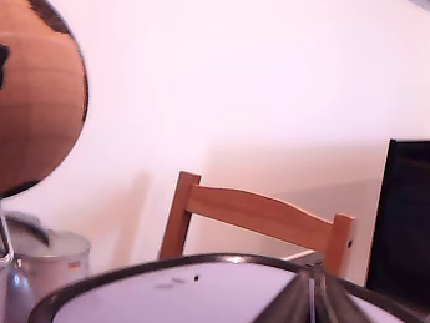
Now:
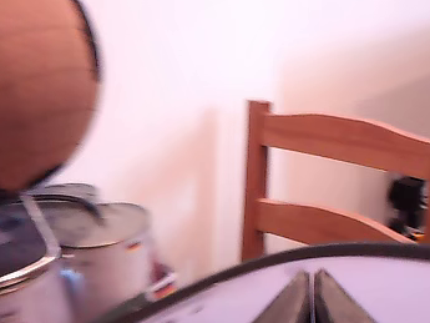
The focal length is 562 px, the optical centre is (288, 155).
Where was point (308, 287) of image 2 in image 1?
on the gripper
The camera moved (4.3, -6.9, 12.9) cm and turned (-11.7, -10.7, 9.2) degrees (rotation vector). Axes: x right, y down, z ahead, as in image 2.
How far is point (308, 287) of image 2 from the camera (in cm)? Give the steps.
In image 1: it moves with the camera, so can't triangulate
Estimated depth ≈ 12.0 cm
